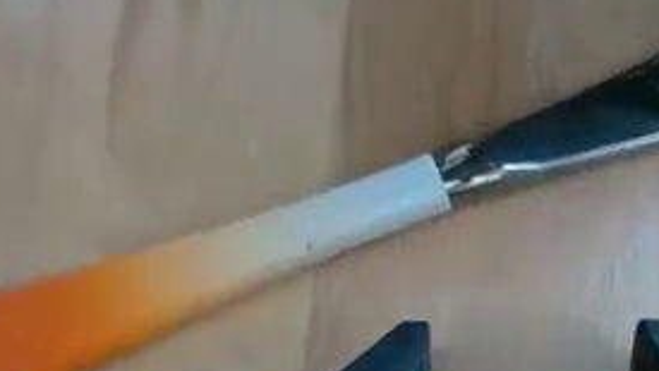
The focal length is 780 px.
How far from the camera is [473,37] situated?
5.31 inches

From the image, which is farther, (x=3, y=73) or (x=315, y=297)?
(x=3, y=73)

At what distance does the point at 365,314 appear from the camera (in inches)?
4.63

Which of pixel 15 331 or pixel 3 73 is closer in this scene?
pixel 15 331

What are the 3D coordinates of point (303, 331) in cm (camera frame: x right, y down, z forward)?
(-0.4, 2.2, 11.9)

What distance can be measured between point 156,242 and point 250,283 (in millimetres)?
18

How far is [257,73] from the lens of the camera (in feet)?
0.467

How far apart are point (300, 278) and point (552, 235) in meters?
0.039

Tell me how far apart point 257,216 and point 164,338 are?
0.023 meters

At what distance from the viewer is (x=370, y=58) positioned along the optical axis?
0.138 m

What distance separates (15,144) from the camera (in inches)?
5.81

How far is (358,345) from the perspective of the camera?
0.380 ft

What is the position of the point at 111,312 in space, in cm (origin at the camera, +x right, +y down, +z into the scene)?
(-3.2, 2.0, 12.5)

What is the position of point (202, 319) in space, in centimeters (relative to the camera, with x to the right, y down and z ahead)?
(-1.9, 2.1, 12.4)

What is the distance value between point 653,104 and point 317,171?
5.5cm

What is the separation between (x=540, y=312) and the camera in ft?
0.363

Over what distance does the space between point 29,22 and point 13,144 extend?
1.05 inches

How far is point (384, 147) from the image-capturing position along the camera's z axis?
130mm

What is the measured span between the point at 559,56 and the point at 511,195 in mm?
27

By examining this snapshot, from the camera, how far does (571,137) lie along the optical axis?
0.386 ft

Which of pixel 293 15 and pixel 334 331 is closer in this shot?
pixel 334 331
